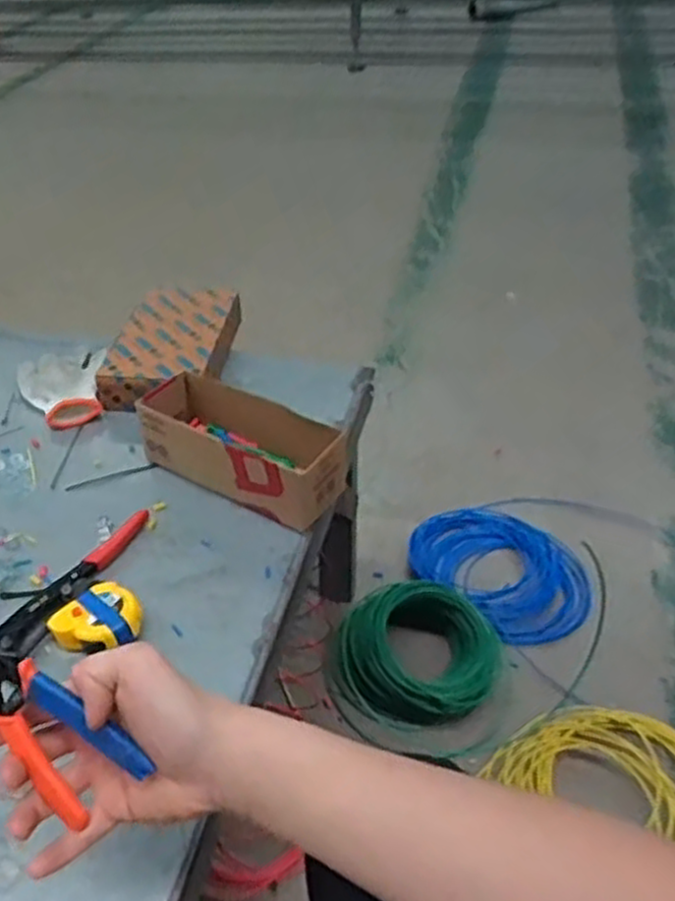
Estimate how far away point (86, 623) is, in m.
0.705
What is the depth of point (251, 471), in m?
0.823
